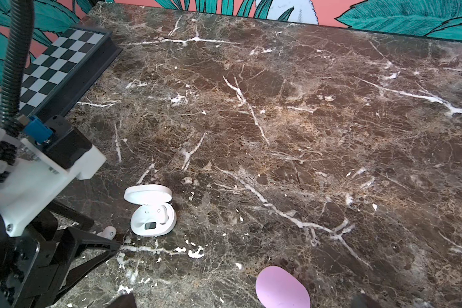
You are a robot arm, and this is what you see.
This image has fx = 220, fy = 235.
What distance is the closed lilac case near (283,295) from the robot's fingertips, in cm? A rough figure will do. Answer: 16
